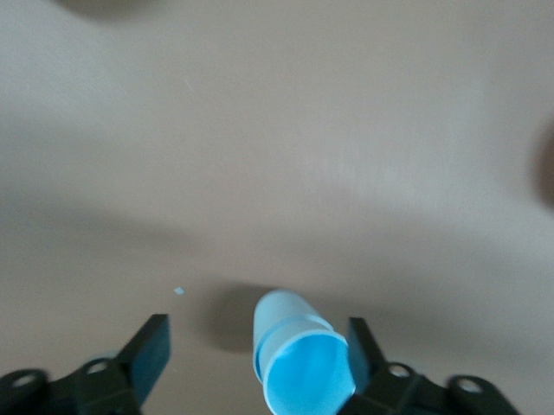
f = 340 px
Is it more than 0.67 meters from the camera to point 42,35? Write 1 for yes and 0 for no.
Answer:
0
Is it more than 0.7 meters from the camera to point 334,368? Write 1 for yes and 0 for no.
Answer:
0
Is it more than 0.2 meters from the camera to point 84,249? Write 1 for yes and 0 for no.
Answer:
1
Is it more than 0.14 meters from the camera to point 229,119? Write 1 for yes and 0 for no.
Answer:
1
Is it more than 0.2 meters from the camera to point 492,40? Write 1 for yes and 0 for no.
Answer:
1
